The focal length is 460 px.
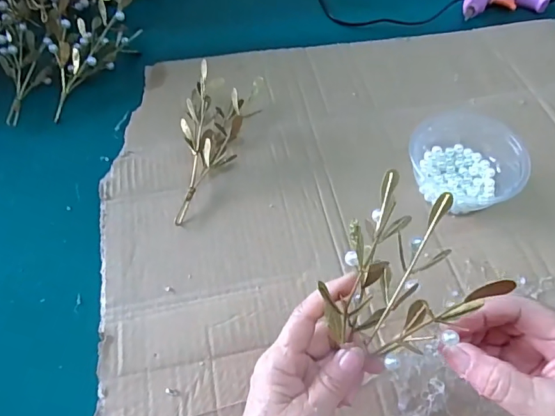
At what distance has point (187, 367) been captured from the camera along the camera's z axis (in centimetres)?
36.8

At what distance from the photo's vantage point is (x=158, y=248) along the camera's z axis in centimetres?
42.4

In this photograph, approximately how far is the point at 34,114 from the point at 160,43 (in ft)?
0.595

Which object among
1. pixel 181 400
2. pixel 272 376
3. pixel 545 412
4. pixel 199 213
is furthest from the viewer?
pixel 199 213

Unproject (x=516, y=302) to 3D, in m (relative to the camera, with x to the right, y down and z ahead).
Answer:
(0.131, 0.052, 0.250)

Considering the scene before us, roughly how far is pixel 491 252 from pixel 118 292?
1.136 ft

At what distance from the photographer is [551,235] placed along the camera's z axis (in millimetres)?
442

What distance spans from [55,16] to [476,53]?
1.674 ft

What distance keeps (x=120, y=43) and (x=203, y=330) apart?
375mm

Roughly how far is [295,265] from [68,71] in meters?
0.335

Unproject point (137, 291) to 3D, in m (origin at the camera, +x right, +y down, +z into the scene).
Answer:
(-0.123, 0.073, 0.401)

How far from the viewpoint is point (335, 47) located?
0.591m

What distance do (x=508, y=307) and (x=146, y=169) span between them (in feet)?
1.169

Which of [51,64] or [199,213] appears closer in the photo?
[199,213]

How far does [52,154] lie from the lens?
0.480m

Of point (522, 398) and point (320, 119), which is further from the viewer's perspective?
point (320, 119)

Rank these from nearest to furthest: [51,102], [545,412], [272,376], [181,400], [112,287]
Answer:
[545,412], [272,376], [181,400], [112,287], [51,102]

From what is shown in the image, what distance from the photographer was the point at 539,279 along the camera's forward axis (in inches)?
16.59

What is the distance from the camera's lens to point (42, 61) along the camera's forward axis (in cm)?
52.4

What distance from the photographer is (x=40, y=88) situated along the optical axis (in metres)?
0.522

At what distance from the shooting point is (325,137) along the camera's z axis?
0.507 m

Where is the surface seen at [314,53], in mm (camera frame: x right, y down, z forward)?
(47, -198, 586)

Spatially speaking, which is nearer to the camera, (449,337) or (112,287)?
(449,337)
